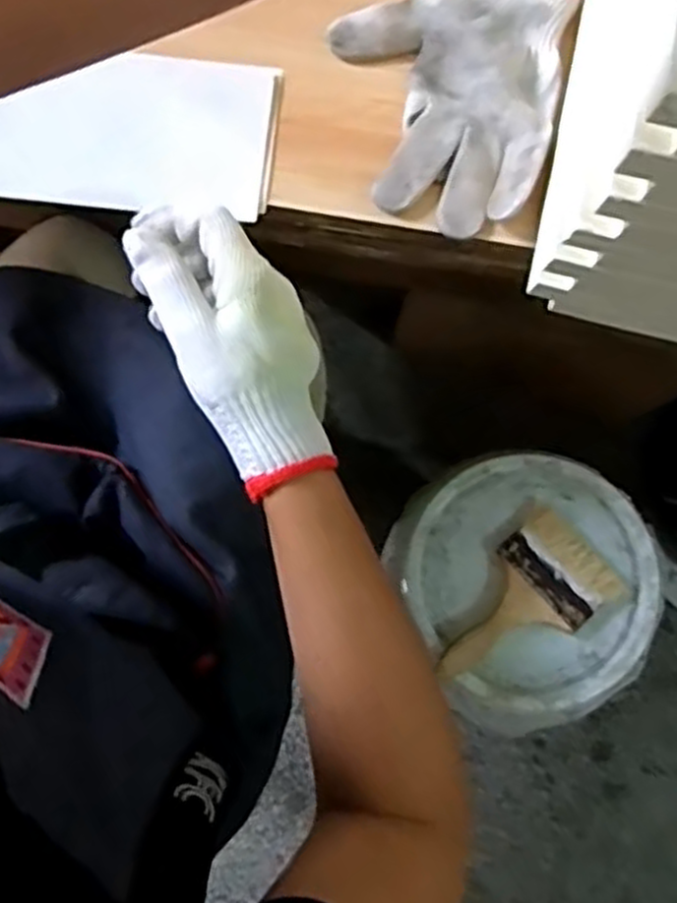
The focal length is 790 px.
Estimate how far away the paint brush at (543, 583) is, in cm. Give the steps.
Opposite edges: (444, 681), (589, 543)
Actual size parallel to the image plane ~ 19.2 cm
Size in the image = sqrt((589 - 444)**2 + (681 - 543)**2) = 200 px
Depth = focal length * actual size / size in the image = 790 * 19.2 / 200 = 75.8 cm
